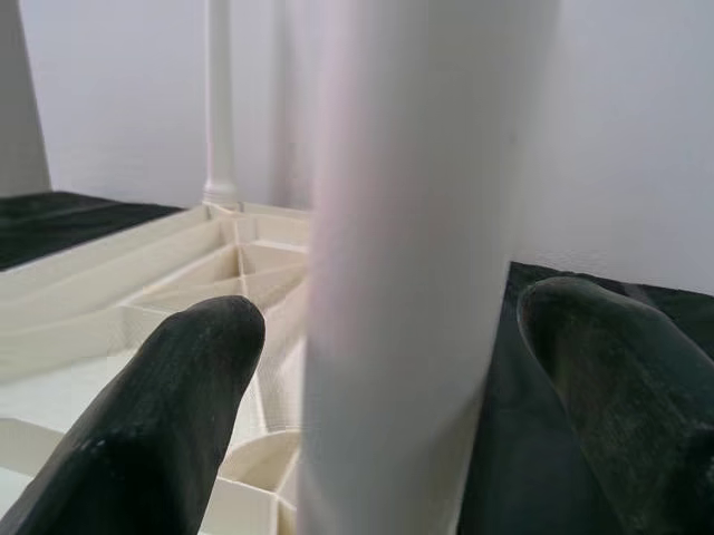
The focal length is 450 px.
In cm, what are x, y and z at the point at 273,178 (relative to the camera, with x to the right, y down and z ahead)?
(-10.3, -10.3, 56.3)

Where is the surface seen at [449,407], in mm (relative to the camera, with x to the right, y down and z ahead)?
(16, 26, 80)

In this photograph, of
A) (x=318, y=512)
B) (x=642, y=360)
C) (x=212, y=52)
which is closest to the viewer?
(x=642, y=360)

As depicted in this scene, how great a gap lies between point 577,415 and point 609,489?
0.042 feet

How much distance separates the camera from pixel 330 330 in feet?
0.263

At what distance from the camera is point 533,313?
97mm

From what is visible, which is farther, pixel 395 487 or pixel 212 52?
pixel 212 52

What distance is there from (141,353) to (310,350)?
28 mm

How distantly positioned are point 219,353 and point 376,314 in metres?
0.028

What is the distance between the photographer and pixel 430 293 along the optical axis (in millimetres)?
75

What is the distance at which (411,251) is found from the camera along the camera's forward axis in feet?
0.240

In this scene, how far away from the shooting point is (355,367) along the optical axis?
78 millimetres

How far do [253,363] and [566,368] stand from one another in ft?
0.210

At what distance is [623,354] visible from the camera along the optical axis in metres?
0.067

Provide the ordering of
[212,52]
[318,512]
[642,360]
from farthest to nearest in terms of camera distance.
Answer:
[212,52]
[318,512]
[642,360]

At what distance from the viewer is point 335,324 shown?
0.080 meters

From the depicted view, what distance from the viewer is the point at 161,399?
0.199 ft

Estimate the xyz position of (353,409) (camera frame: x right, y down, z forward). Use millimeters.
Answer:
(-1, 26, 81)

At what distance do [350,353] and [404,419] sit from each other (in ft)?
0.050

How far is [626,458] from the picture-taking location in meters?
0.066

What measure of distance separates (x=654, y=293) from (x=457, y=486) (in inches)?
17.85

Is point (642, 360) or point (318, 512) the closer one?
point (642, 360)

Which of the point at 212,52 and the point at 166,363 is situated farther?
the point at 212,52
